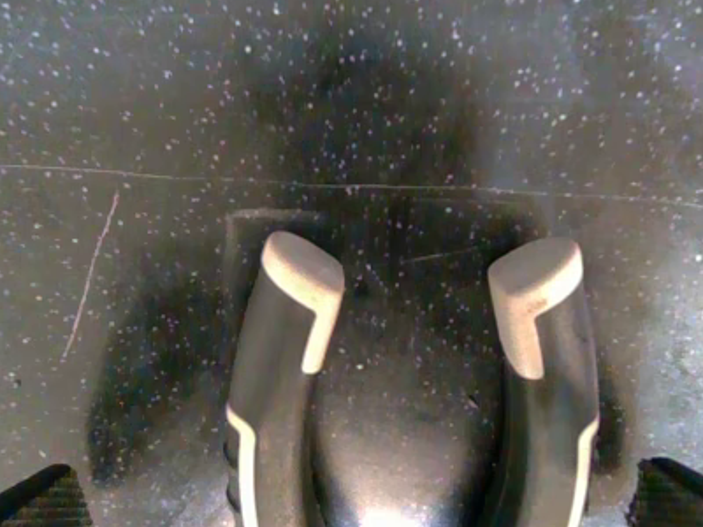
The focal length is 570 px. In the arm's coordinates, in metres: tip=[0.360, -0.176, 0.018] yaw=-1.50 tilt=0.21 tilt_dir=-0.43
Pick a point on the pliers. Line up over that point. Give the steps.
Pliers: at (280, 376)
Where the gripper would land: (346, 479)
Gap right in the image ≈ -0.009 m
Gap up in the image ≈ 0.028 m
Image right, in the arm's axes = (cos(yaw), sin(yaw)) = (cos(-1.50), sin(-1.50)) = (0.071, -0.997)
Image up, in the arm's axes = (-sin(yaw), cos(yaw)) = (0.997, 0.071)
Move = gap right * image right + gap up * image up = -0.009 * (0.071, -0.997) + 0.028 * (0.997, 0.071) = (0.027, 0.011) m
New position = tip + move = (0.360, -0.176) + (0.027, 0.011) = (0.387, -0.165) m
Length of the move = sqrt(0.027^2 + 0.011^2) = 0.029 m
Lined up before moving (within 0.02 m)? 0.029 >= 0.02, so no
